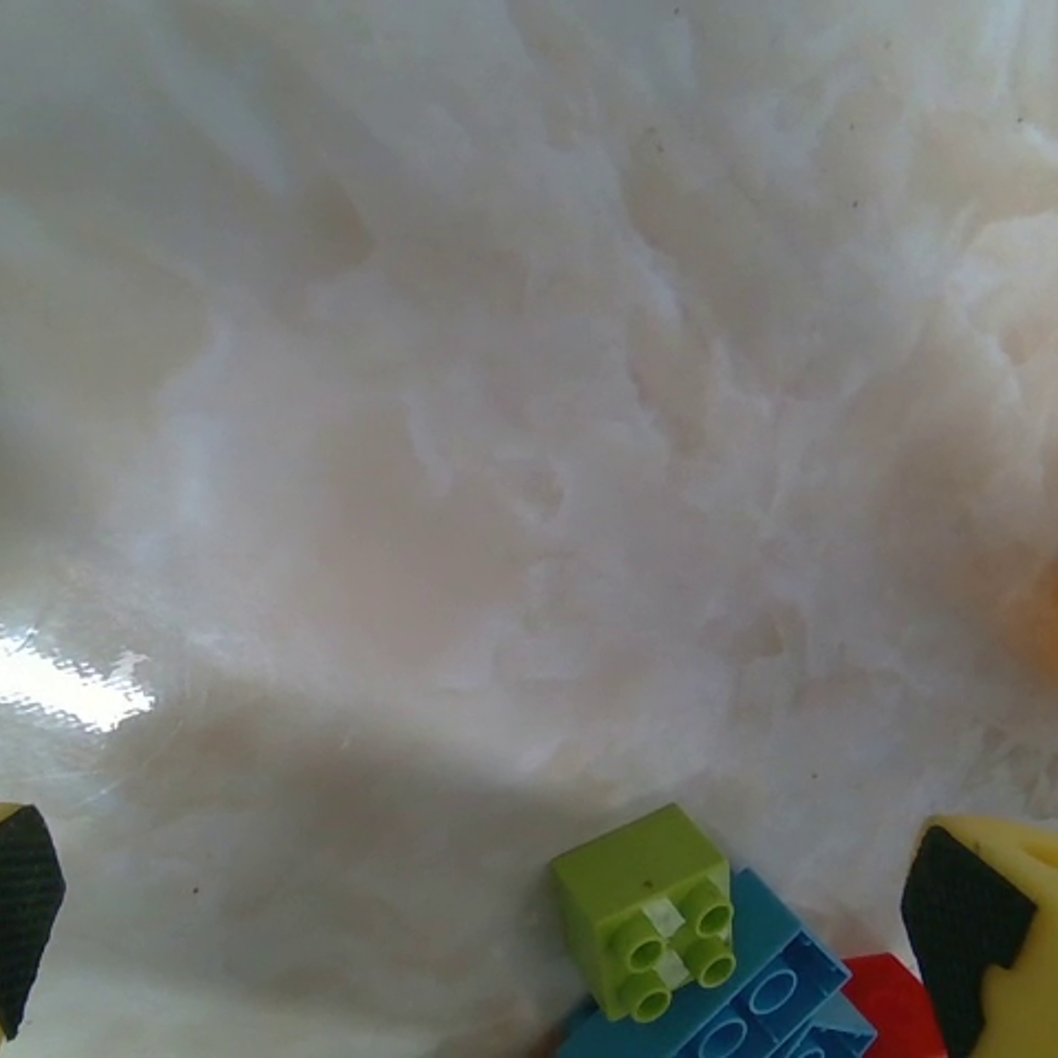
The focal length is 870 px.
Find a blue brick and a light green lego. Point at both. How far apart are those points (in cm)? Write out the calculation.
Blue brick: pixel (785, 979), depth ≈ 19.8 cm
Light green lego: pixel (644, 891), depth ≈ 17.3 cm
Gap in the image plane ≈ 4.8 cm
Depth gap = 19.8 - 17.3 = 2.5 cm
Distance = √(gap in the image plane² + depth gap²) = √(4.8² + 2.5²) = 5.4 cm
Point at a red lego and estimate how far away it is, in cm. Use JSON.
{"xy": [893, 1001], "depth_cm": 23.4}
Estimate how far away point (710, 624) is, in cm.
17.6
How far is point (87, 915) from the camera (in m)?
0.15
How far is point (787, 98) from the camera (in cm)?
13.8
